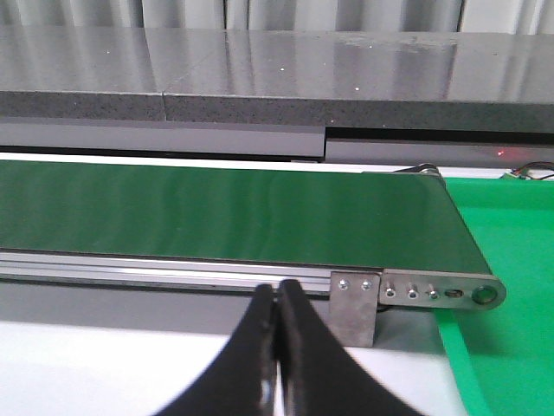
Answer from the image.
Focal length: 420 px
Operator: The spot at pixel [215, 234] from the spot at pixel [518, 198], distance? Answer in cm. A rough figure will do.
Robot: about 34cm
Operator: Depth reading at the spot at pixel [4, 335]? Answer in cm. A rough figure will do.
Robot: about 33cm
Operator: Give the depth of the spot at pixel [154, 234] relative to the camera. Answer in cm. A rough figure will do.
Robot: about 33cm
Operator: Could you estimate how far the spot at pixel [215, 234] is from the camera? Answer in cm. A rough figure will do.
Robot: about 32cm
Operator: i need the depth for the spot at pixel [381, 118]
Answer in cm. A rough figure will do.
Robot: about 55cm
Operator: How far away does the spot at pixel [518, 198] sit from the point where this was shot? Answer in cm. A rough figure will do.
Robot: about 47cm
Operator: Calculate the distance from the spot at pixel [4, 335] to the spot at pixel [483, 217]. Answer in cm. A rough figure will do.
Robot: about 46cm
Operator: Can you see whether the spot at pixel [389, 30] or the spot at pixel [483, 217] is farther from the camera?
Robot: the spot at pixel [389, 30]
